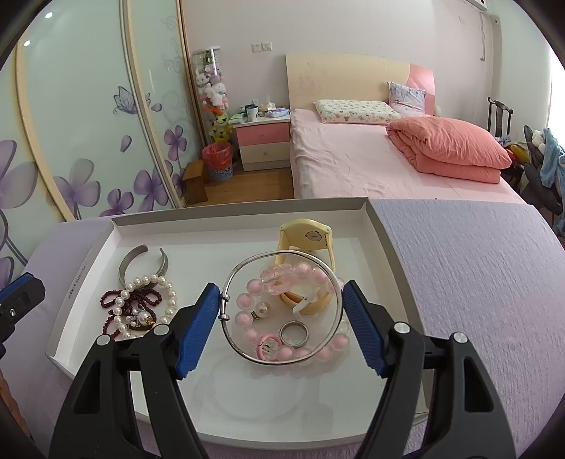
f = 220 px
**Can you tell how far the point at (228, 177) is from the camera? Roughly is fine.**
About 1.8 metres.

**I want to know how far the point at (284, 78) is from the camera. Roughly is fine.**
Somewhere near 1.6 metres.

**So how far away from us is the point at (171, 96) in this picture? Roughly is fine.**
About 1.3 metres.

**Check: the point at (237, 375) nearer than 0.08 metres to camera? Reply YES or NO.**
NO

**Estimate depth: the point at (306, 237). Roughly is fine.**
The point at (306, 237) sits about 0.2 metres away.

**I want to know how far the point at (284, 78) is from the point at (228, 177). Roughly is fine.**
It comes to 1.0 metres.

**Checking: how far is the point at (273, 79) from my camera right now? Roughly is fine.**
Depth: 1.6 metres.

